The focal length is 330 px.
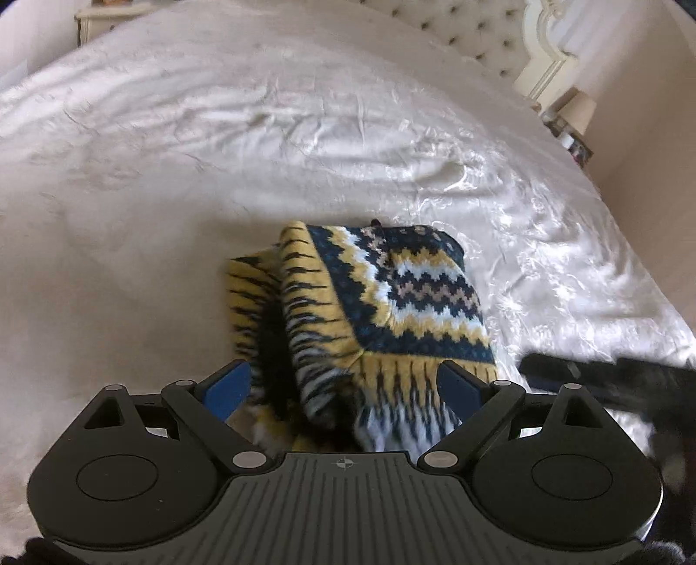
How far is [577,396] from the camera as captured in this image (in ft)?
0.244

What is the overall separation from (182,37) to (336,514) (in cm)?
72.3

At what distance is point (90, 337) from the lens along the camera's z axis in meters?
0.161

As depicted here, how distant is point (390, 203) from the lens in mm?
364

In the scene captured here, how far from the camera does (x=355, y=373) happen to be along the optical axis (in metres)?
0.194

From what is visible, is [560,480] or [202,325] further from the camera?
[202,325]

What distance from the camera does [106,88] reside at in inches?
10.77

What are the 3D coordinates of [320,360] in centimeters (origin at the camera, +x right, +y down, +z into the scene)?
(-1.5, 4.3, 19.2)

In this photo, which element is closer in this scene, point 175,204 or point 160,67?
point 175,204

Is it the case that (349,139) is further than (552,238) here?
No

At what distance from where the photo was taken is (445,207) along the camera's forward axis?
16.25 inches

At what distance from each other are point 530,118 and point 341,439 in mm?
1438

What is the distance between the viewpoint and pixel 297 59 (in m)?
0.523

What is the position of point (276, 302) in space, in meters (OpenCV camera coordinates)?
(-0.048, 0.009, 0.219)

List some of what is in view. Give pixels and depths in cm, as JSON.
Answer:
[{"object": "bed", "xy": [218, 152], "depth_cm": 29.5}]

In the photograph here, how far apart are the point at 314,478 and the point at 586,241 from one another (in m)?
0.847

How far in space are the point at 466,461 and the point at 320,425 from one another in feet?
0.461

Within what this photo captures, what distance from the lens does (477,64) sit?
3.653ft
